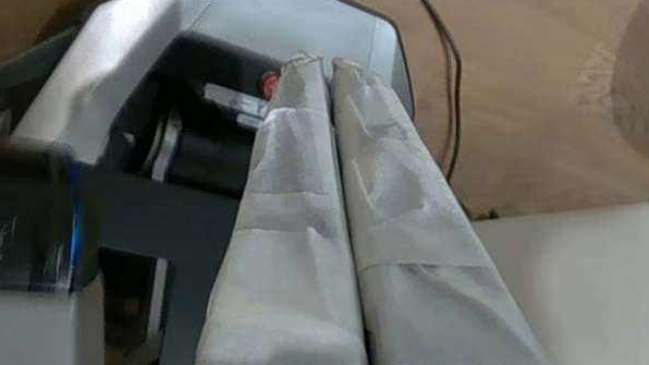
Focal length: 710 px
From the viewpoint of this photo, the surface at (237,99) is 838 mm away.
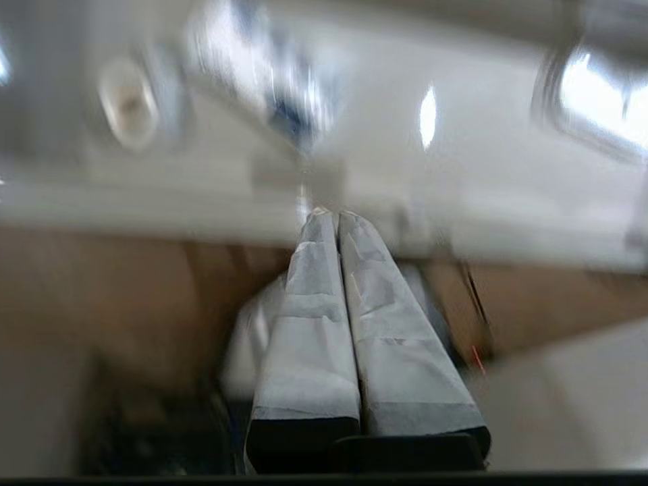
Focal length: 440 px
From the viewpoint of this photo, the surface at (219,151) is 575 mm away.
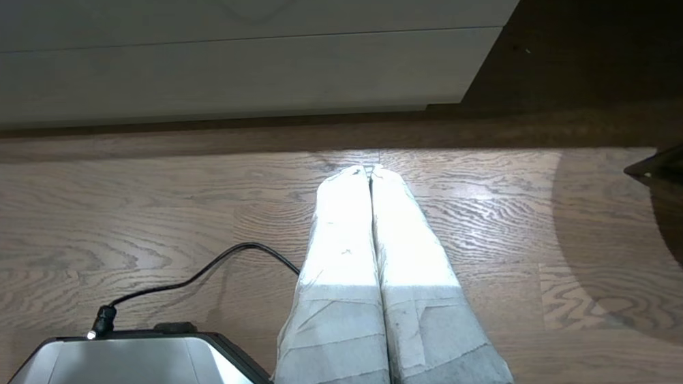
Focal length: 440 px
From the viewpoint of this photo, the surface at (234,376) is 594 mm away.
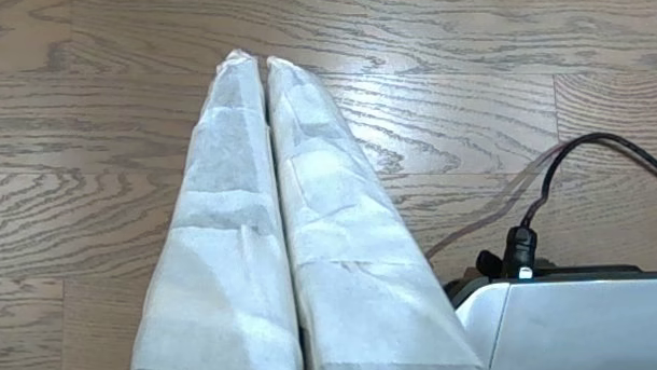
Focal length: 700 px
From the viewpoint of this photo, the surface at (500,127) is 942 mm away.
